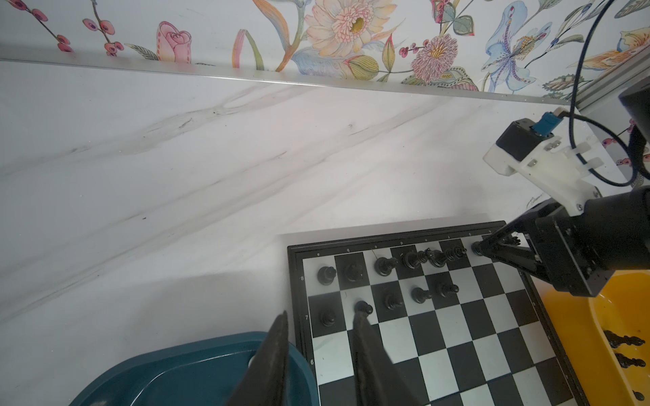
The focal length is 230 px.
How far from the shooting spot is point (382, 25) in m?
0.375

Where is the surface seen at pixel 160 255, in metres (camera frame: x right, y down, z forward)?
(-0.169, 0.057, 0.239)

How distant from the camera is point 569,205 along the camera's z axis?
0.646 feet

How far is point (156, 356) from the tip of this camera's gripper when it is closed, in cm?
13.8

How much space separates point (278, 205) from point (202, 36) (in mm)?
272

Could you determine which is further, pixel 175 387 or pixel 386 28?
pixel 386 28

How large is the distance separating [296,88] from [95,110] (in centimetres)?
26.8

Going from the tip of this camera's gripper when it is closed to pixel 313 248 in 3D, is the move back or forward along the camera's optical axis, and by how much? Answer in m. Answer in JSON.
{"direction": "forward", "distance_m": 0.161}

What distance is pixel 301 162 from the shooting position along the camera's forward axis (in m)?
0.322

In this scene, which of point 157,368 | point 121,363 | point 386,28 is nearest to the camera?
point 121,363

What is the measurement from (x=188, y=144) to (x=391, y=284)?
11.74 inches

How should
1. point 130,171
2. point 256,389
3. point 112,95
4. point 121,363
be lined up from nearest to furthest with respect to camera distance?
point 256,389 < point 121,363 < point 130,171 < point 112,95

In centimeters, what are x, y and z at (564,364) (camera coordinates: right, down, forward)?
(28.5, 18.4, 26.7)

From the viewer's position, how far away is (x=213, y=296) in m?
0.235

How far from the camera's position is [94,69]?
30.9 cm

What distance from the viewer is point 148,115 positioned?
29.9 centimetres

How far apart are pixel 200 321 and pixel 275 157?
0.647 feet

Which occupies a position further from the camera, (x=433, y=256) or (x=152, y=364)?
(x=433, y=256)

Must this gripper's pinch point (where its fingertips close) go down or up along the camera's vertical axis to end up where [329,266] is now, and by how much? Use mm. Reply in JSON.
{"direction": "down", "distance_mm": 21}

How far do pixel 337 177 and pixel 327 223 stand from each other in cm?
6.8

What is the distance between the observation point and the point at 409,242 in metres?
0.286

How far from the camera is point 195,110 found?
317 millimetres

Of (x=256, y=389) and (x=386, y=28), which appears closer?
(x=256, y=389)

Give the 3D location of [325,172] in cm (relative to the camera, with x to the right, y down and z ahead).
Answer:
(0.6, -3.3, 32.4)

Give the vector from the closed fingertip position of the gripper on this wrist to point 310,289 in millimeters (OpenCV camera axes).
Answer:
(-11, 39, 145)

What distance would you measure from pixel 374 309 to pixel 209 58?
1.383 ft

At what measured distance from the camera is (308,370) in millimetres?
173
